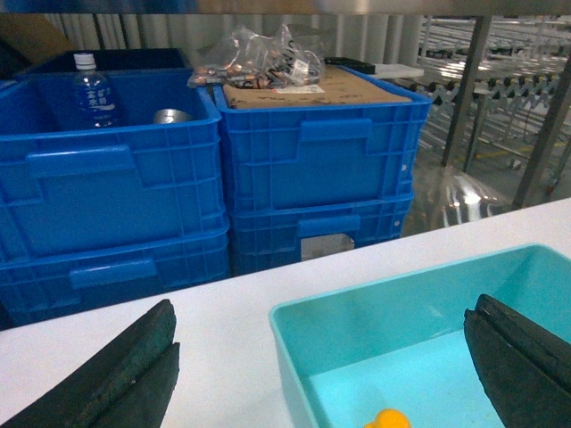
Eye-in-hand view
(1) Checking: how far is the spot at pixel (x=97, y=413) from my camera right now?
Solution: 2.6 inches
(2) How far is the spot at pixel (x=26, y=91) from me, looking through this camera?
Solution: 25.4 inches
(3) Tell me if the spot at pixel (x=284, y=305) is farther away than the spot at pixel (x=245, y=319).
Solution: no
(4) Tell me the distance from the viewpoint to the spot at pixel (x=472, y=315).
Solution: 4.1 inches
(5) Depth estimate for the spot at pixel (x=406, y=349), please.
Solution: 15.4 inches
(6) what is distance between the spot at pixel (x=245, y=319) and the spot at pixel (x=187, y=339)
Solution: 2.7 inches
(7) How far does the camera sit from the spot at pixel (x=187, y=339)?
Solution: 16.2 inches
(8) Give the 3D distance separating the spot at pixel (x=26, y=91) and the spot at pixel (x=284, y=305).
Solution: 25.8 inches
